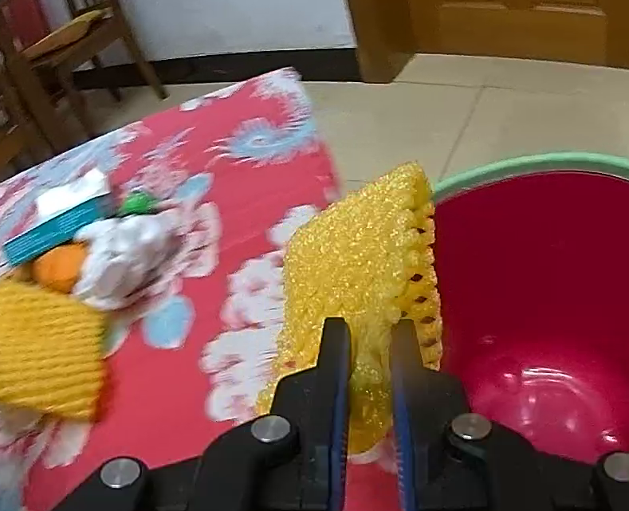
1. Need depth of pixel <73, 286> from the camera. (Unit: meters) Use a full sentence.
The range from the camera to pixel <73, 286> is 0.316 m.
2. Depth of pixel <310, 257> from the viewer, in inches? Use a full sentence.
From where the picture was taken, pixel <310, 257> is about 6.7 in away.
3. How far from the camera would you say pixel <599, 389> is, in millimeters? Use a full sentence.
The depth of pixel <599, 389> is 408 mm.
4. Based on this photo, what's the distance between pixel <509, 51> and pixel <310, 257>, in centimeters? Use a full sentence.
The actual distance between pixel <509, 51> and pixel <310, 257> is close to 154.8 cm.
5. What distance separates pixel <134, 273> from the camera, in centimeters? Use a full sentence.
The camera sees pixel <134, 273> at a depth of 28.8 cm.
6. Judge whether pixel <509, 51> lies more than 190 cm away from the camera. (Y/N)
N
